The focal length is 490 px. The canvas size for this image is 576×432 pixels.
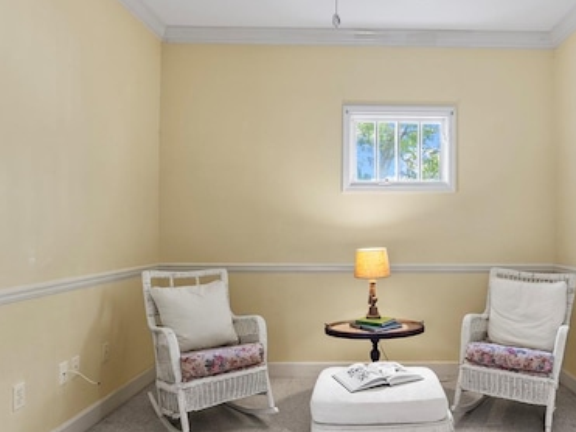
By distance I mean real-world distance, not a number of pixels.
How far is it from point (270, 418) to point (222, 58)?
267 cm

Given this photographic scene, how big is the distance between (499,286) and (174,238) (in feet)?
8.11

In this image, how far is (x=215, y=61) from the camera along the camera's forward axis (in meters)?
3.99

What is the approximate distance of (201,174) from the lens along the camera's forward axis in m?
3.99

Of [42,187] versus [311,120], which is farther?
[311,120]

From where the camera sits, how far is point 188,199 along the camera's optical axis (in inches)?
158

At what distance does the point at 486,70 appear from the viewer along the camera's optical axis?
12.2ft

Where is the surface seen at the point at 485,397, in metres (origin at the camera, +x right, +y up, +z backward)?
(1.35, -1.24, -3.17)

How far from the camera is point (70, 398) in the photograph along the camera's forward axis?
288 cm

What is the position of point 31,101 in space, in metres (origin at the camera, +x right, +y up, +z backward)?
(-1.21, 0.55, -2.61)

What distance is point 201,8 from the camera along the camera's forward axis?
3643 mm

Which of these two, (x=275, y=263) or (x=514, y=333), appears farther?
(x=275, y=263)

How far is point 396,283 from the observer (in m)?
3.78

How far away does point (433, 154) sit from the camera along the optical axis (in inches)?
151

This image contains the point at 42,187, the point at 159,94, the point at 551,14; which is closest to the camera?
the point at 42,187

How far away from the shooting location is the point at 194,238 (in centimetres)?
400

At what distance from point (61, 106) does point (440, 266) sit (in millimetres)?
2712

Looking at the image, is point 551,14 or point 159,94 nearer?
point 551,14

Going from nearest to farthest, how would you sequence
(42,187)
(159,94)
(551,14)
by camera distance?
1. (42,187)
2. (551,14)
3. (159,94)

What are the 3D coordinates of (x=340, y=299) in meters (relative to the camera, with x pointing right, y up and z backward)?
(0.43, -0.65, -3.82)

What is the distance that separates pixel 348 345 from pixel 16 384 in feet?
7.13

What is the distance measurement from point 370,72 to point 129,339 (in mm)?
2622

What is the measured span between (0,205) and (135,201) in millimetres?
1281
